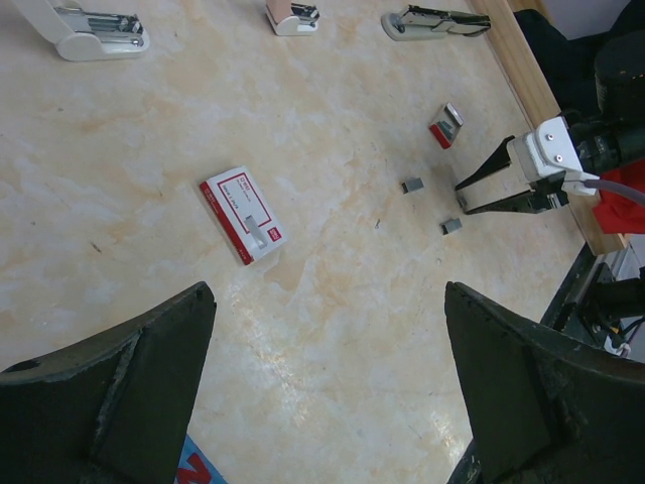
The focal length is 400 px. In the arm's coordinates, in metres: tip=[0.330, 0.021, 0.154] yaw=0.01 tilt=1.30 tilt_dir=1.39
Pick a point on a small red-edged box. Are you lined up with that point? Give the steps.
Small red-edged box: at (234, 196)
Going straight down, the gripper lands at: (213, 338)
Error right in the picture ≈ 0.001 m
Error up in the picture ≈ 0.103 m
Picture right, in the arm's axes = (cos(yaw), sin(yaw)) = (cos(0.01), sin(0.01)) = (1.000, 0.010)
Picture up, in the arm's axes = (-sin(yaw), cos(yaw)) = (-0.010, 1.000)
Move = error right * picture right + error up * picture up = 0.001 * (1.000, 0.010) + 0.103 * (-0.010, 1.000) = (0.000, 0.103) m
New position = tip + move = (0.330, 0.021) + (0.000, 0.103) = (0.330, 0.124) m
Distance to move = sqrt(0.000^2 + 0.103^2) = 0.103 m
Lined up (within 0.02 m)? 0.103 >= 0.02, so no
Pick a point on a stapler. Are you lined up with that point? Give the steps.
Stapler: at (84, 35)
Going straight down, the gripper lands at: (213, 338)
Error right in the picture ≈ -0.112 m
Error up in the picture ≈ 0.176 m
Picture right, in the arm's axes = (cos(yaw), sin(yaw)) = (cos(0.01), sin(0.01)) = (1.000, 0.010)
Picture up, in the arm's axes = (-sin(yaw), cos(yaw)) = (-0.010, 1.000)
Move = error right * picture right + error up * picture up = -0.112 * (1.000, 0.010) + 0.176 * (-0.010, 1.000) = (-0.114, 0.175) m
New position = tip + move = (0.330, 0.021) + (-0.114, 0.175) = (0.216, 0.196) m
Distance to move = sqrt((-0.114)^2 + 0.175^2) = 0.209 m
Lined up (within 0.02 m)? 0.209 >= 0.02, so no
